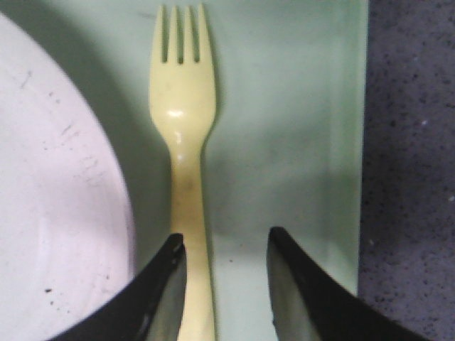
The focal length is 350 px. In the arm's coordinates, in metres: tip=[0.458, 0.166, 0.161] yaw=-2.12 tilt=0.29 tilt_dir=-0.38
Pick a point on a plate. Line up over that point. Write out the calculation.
Plate: pixel (67, 232)
Spot straight below the gripper: (237, 229)
Error right in the image ~ -0.070 m
Error up in the image ~ 0.002 m
Image right, in the arm's axes = (cos(yaw), sin(yaw)) = (cos(-2.12), sin(-2.12)) = (-0.522, -0.853)
Image up, in the arm's axes = (-sin(yaw), cos(yaw)) = (0.853, -0.522)
Move = error right * image right + error up * image up = -0.070 * (-0.522, -0.853) + 0.002 * (0.853, -0.522) = (0.038, 0.059) m
Goal = tip + move = (0.458, 0.166) + (0.038, 0.059) = (0.496, 0.225) m
Length of the move = sqrt(0.038**2 + 0.059**2) = 0.070 m
Lined up already (within 0.02 m)? 0.070 >= 0.02, so no
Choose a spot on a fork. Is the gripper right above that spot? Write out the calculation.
Fork: pixel (182, 83)
Spot straight below the gripper: (237, 229)
Error right in the image ~ -0.020 m
Error up in the image ~ 0.062 m
Image right, in the arm's axes = (cos(yaw), sin(yaw)) = (cos(-2.12), sin(-2.12)) = (-0.522, -0.853)
Image up, in the arm's axes = (-sin(yaw), cos(yaw)) = (0.853, -0.522)
Move = error right * image right + error up * image up = -0.020 * (-0.522, -0.853) + 0.062 * (0.853, -0.522) = (0.063, -0.015) m
Goal = tip + move = (0.458, 0.166) + (0.063, -0.015) = (0.521, 0.151) m
Length of the move = sqrt(0.063**2 + (-0.015)**2) = 0.065 m
Lined up (within 0.02 m)? 0.065 >= 0.02, so no
